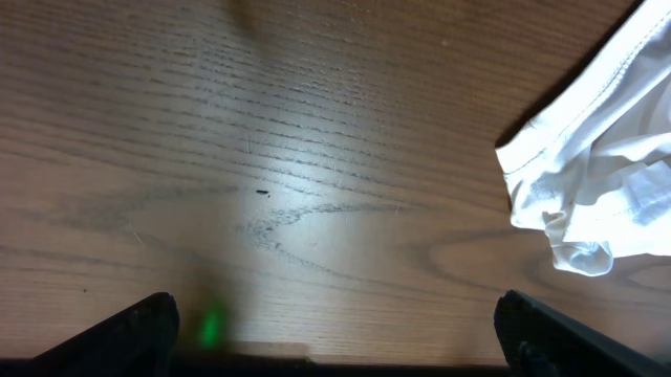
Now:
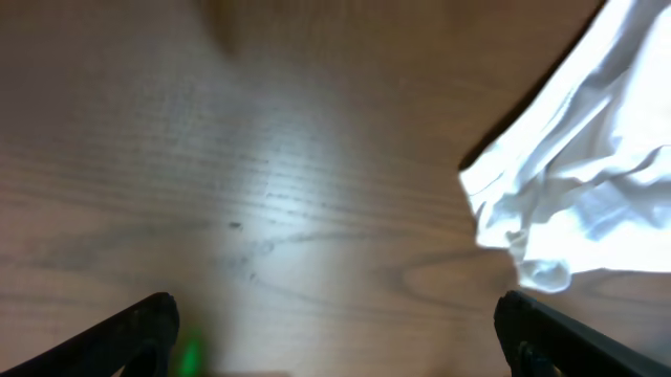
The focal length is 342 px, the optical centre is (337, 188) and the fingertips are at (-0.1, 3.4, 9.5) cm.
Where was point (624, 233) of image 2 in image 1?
out of view
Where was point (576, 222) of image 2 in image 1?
[624, 204]
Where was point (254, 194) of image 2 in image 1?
[283, 160]
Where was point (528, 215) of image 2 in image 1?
[571, 195]
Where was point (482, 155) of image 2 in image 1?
[521, 131]
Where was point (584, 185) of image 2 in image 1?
[634, 164]
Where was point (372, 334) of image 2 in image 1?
[393, 311]
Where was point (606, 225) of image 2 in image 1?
[656, 209]
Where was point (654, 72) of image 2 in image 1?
out of view
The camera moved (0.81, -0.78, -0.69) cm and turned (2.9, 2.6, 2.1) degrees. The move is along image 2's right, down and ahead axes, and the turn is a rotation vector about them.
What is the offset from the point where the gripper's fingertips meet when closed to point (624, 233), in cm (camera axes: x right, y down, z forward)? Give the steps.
In image 1: out of view, so can't triangulate
Estimated depth ≈ 19.6 cm
Right of the camera ≈ 16.7 cm
Down from the camera ≈ 2.6 cm
Offset = (right, down, depth) - fingertips = (16.7, 2.6, 19.6) - (-0.1, 3.4, 9.5) = (16.8, -0.8, 10.1) cm
Would closing now pinch that exact spot? no
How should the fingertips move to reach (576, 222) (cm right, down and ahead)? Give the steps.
In image 1: (624, 204)
Lens distortion: small
With the camera's turn undone = (624, 204) rotated by (-2.9, -2.6, -2.1) degrees = (600, 211)
Parallax in x = 600 - 576 = 24 px
Pixels from centre = 600 - 337 = 263 px
Depth = (focal length · move right - pixels from centre · move ahead) / parallax = (342 · 0.81 - 263 · (-0.69)) / 24 = (277.02 - (-181.47)) / 24 = 458.49 / 24 = 19.1 cm
Right of the camera ≈ 13.5 cm
Down from the camera ≈ 1.9 cm
Offset = (right, down, depth) - fingertips = (13.5, 1.9, 19.1) - (-0.1, 3.4, 9.5) = (13.6, -1.5, 9.6) cm
Would closing now pinch that exact spot? no
